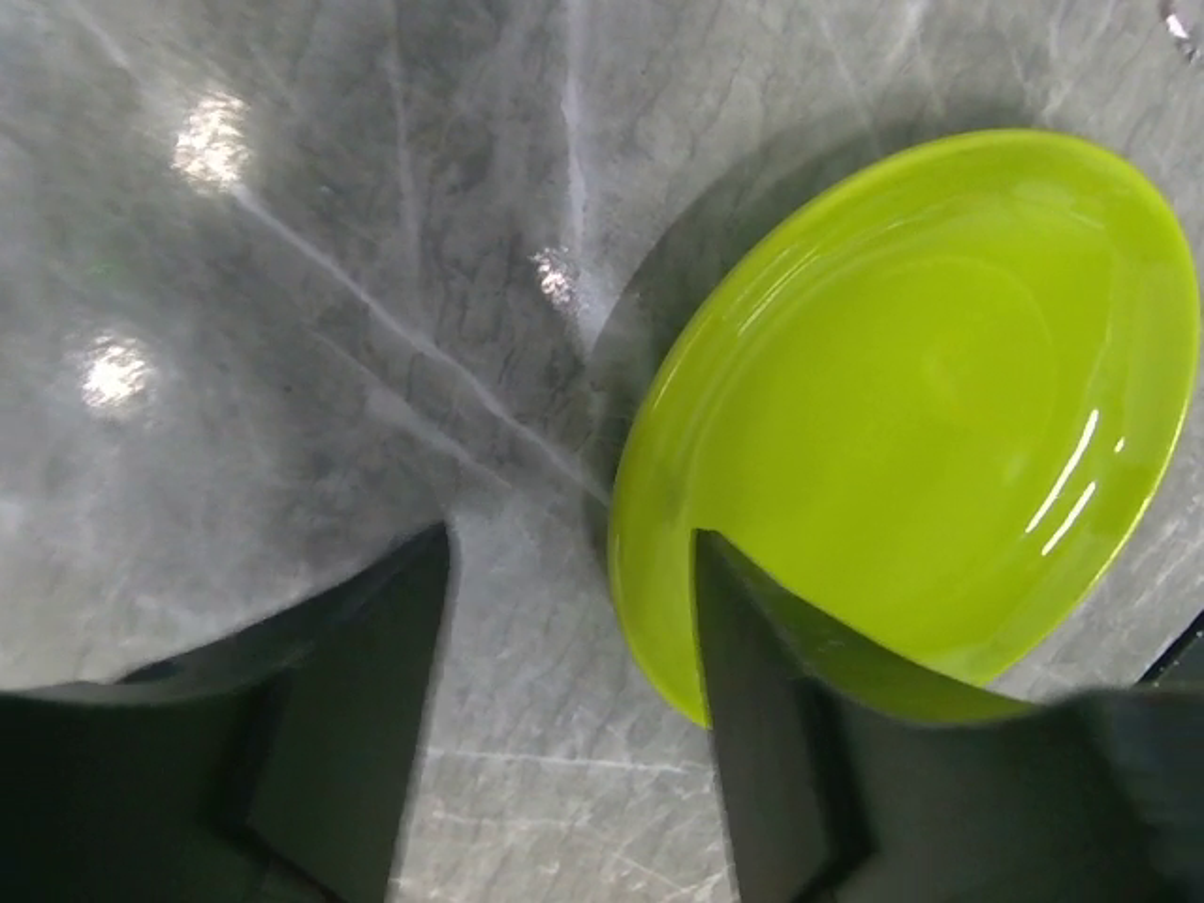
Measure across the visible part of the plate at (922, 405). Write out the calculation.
Physical size: about 15.0 cm
Edge pixels: (656, 686), (1154, 188)
Size in the image = sqrt((1154 - 656)^2 + (686 - 188)^2) = 704 px
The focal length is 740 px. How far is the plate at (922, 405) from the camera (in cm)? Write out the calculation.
Distance = focal length * physical size / size in the image = 740 * 15.0 / 704 = 15.8 cm
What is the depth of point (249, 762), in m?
0.07
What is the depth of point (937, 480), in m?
0.18
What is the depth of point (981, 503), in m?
0.19
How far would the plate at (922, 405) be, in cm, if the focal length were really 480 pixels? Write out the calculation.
Distance = focal length * physical size / size in the image = 480 * 15.0 / 704 = 10.2 cm
